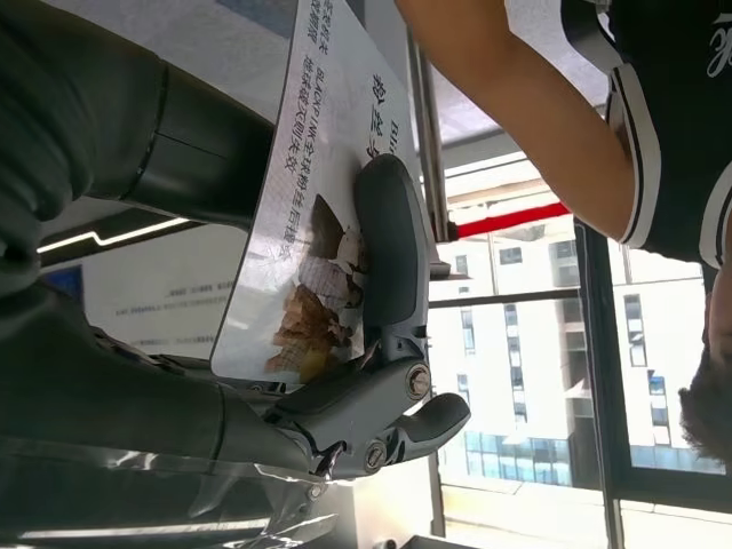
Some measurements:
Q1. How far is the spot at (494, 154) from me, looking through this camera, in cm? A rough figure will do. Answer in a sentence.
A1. The z-distance from the camera to the spot at (494, 154) is 361 cm.

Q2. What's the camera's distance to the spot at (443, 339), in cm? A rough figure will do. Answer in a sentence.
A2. The distance between the lens and the spot at (443, 339) is 406 cm.

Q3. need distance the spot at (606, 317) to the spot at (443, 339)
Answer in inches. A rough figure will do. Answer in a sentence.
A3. The distance of the spot at (606, 317) from the spot at (443, 339) is about 51 in.

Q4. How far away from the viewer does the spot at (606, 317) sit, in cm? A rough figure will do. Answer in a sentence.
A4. In camera coordinates, the spot at (606, 317) has a depth of 326 cm.

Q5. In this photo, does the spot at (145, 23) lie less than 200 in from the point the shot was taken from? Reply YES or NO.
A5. YES

